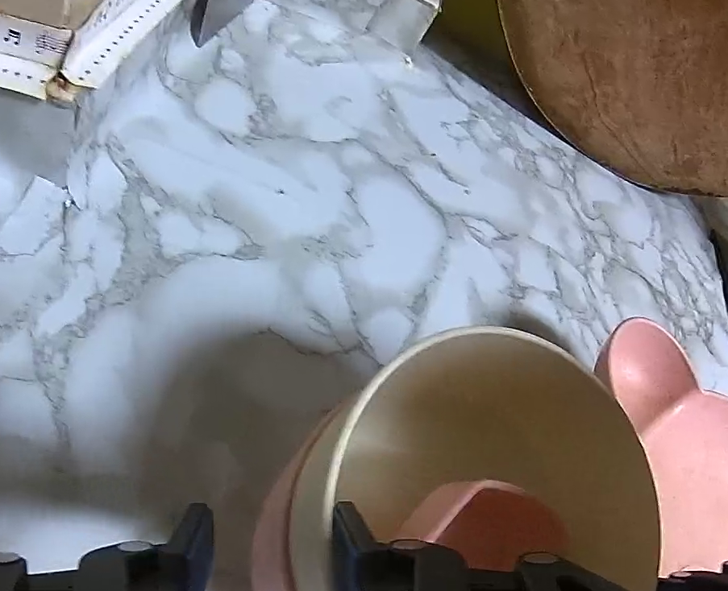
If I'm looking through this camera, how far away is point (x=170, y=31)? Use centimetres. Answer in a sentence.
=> Point (x=170, y=31) appears at a camera distance of 30.7 cm.
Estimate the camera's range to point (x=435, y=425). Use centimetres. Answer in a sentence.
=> Point (x=435, y=425) appears at a camera distance of 17.7 cm.
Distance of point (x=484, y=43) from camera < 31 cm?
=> nope
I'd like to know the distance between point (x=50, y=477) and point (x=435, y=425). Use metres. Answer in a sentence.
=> Between point (x=50, y=477) and point (x=435, y=425), the distance is 0.132 m.
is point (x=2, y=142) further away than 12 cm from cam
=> yep
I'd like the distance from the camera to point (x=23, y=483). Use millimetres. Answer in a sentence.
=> Measured from the camera, point (x=23, y=483) is 176 mm away.
